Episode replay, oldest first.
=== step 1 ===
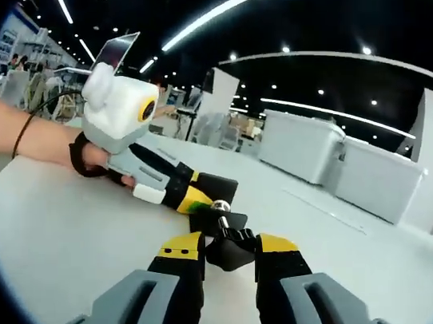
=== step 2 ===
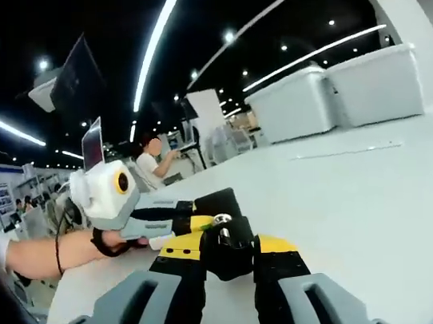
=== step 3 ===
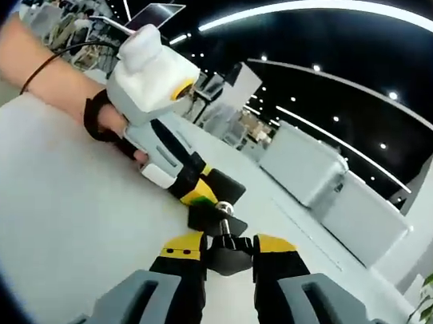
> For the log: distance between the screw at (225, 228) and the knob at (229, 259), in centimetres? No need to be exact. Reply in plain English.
Taking depth into account, the screw at (225, 228) and the knob at (229, 259) are 4 centimeters apart.
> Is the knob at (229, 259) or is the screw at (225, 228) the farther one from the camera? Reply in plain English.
Seen from the camera, of the knob at (229, 259) and the screw at (225, 228) the further one is the screw.
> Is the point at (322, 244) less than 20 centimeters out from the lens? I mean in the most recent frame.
no
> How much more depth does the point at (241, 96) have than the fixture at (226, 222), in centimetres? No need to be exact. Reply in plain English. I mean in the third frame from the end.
Relative to the camera, the point at (241, 96) is deeper than the fixture at (226, 222) by 495 centimeters.
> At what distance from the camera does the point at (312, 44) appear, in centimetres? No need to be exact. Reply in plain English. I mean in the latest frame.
Seen from the camera, the point at (312, 44) lies at a depth of 217 centimeters.
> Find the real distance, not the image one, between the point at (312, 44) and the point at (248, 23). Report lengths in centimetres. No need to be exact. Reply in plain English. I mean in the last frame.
As the crow flies, the point at (312, 44) to the point at (248, 23) is 155 centimeters.
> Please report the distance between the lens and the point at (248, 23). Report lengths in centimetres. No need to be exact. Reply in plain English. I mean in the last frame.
The point at (248, 23) has a depth from the camera of 278 centimeters.
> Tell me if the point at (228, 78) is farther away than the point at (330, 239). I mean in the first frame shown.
yes
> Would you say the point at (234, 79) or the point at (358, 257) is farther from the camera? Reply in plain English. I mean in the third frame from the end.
Seen from the camera, of the point at (234, 79) and the point at (358, 257) the further one is the point at (234, 79).
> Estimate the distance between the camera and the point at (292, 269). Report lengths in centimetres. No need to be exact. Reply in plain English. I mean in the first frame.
The point at (292, 269) has a depth from the camera of 6 centimeters.
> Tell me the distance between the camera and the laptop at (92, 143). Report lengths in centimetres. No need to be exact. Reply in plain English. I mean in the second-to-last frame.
The laptop at (92, 143) sits 73 centimeters from the camera.
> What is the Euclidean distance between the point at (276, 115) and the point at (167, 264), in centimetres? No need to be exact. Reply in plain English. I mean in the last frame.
A string stretched from the point at (276, 115) to the point at (167, 264) would measure 532 centimeters.
